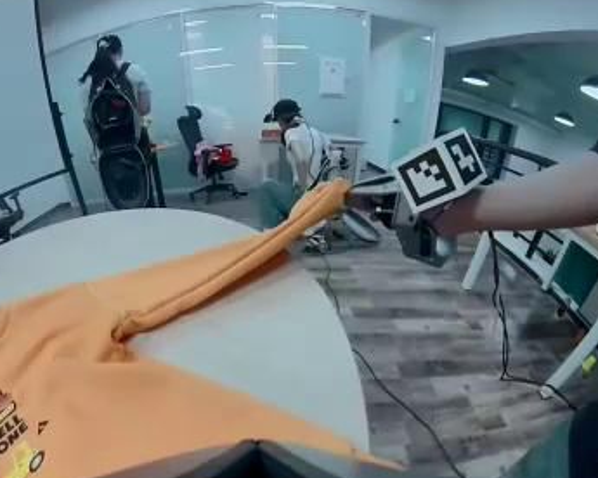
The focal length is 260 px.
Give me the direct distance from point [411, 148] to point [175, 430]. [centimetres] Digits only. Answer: 445.2
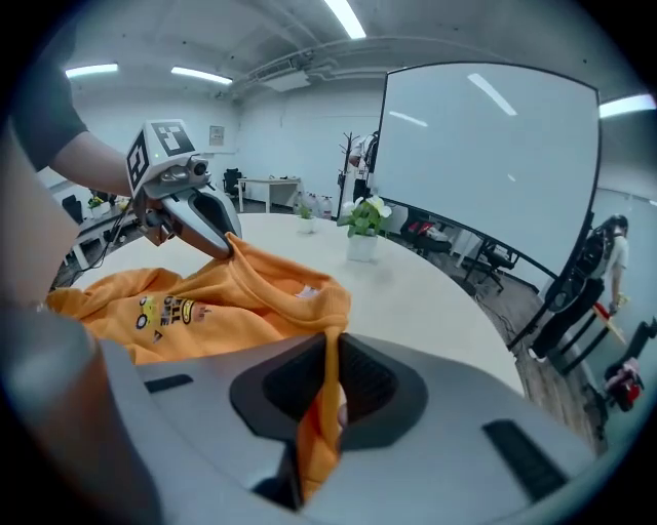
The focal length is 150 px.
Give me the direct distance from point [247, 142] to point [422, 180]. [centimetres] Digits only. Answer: 486.5
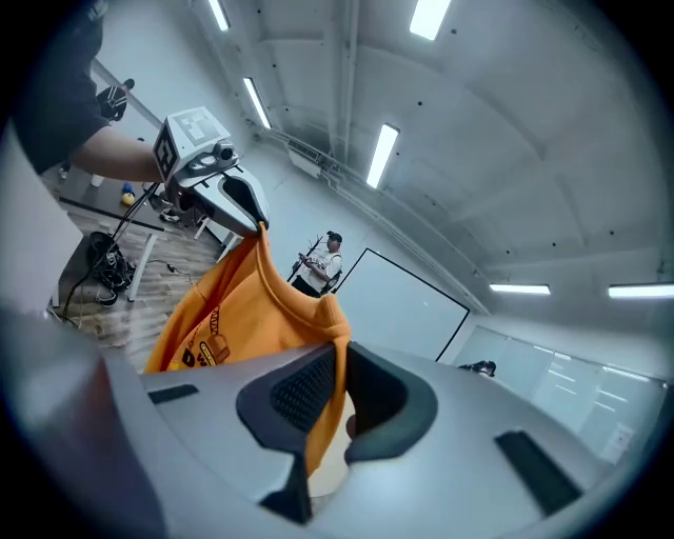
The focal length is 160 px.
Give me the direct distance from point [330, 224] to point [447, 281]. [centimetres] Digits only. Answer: 313.9
